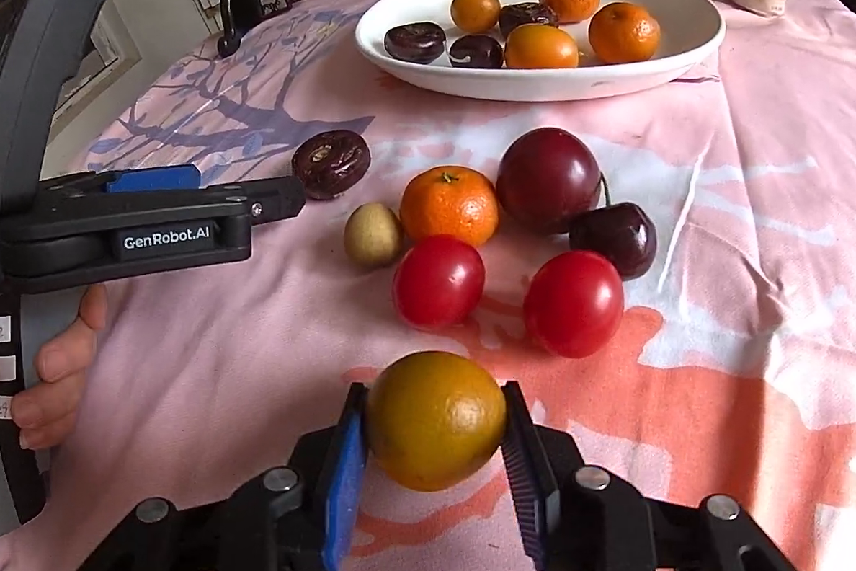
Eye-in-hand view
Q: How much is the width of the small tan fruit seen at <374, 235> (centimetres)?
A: About 2.3 centimetres, judging by the image.
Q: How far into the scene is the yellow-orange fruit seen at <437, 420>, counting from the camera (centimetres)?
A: Somewhere near 9.6 centimetres.
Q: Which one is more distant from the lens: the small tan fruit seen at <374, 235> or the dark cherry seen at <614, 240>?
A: The small tan fruit, I'd say.
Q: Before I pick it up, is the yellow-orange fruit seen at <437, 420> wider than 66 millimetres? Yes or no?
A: No.
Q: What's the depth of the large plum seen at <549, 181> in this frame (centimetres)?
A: Its depth is about 14.8 centimetres.
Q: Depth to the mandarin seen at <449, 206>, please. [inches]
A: Somewhere near 6.1 inches.
